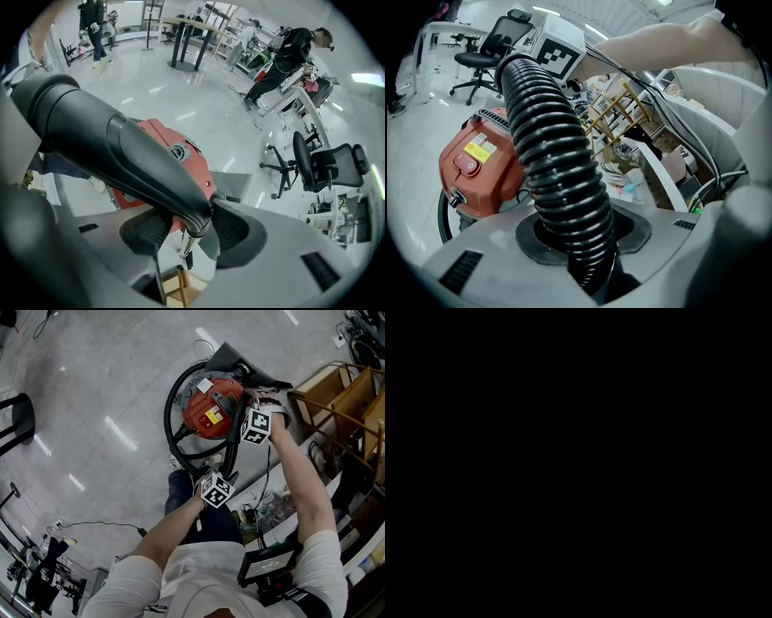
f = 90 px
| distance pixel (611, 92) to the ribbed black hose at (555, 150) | 4178 millimeters |
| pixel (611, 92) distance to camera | 3186 millimeters |
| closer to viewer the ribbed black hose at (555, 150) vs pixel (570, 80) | the ribbed black hose at (555, 150) |
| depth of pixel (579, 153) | 59 millimeters |
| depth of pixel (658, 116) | 1148 millimeters |
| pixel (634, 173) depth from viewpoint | 1069 millimeters |
